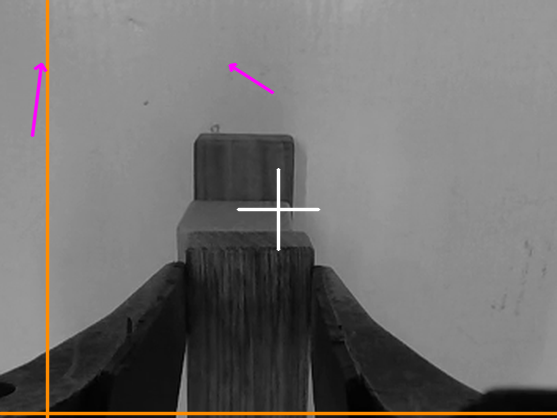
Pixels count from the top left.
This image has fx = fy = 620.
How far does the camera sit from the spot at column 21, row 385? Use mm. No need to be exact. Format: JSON {"estimate_mm": 77}
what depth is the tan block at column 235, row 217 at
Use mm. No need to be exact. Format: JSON {"estimate_mm": 167}
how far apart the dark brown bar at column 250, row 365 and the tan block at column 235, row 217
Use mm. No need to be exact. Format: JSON {"estimate_mm": 40}
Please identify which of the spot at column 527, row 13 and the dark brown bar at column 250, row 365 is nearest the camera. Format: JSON {"estimate": "dark brown bar at column 250, row 365"}
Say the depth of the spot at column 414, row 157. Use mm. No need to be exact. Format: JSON {"estimate_mm": 197}
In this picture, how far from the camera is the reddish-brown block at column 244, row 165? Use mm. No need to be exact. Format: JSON {"estimate_mm": 184}
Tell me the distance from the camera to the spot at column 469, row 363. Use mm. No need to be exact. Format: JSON {"estimate_mm": 218}
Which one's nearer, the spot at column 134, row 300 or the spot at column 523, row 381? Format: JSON {"estimate": "spot at column 134, row 300"}
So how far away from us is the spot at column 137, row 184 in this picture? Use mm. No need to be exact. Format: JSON {"estimate_mm": 198}
